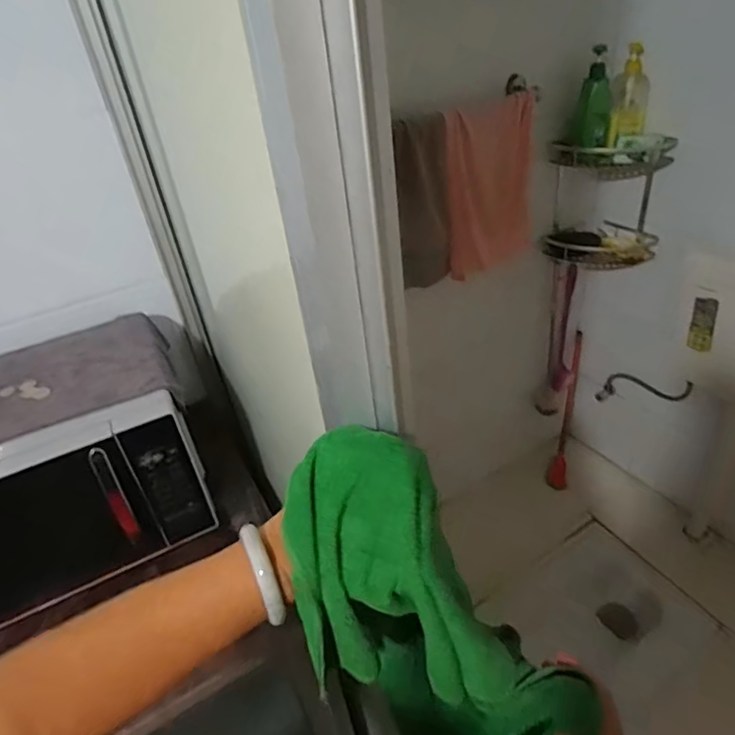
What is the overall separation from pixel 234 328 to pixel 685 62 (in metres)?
1.201

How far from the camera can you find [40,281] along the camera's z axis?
0.967 metres

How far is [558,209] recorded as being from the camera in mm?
1540

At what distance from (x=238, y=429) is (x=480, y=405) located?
0.903 metres

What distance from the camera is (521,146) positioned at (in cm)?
115.2

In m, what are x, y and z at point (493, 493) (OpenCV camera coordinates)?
(0.440, 0.432, 1.867)

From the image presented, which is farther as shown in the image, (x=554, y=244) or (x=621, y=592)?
(x=621, y=592)

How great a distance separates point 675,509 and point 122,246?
5.573 feet

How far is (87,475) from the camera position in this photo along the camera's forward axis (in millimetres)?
710

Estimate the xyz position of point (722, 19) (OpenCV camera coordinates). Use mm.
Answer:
(780, -764, 1108)

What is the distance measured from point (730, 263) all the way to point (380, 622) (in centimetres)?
126.7

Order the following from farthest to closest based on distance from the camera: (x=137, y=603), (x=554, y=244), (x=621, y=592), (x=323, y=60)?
(x=621, y=592) → (x=554, y=244) → (x=137, y=603) → (x=323, y=60)

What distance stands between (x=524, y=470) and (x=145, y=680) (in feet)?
5.352

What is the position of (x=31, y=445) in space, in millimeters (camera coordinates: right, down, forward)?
(-427, 98, 695)

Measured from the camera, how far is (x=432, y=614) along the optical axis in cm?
37.3

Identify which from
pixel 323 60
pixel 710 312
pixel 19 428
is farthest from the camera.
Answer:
pixel 710 312

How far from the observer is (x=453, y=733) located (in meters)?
0.529

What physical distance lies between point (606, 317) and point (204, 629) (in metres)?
1.546

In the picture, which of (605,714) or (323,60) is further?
(605,714)

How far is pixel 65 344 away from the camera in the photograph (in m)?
0.885

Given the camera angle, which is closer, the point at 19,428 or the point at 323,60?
the point at 323,60

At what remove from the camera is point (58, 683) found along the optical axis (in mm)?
342

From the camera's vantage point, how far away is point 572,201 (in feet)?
5.011
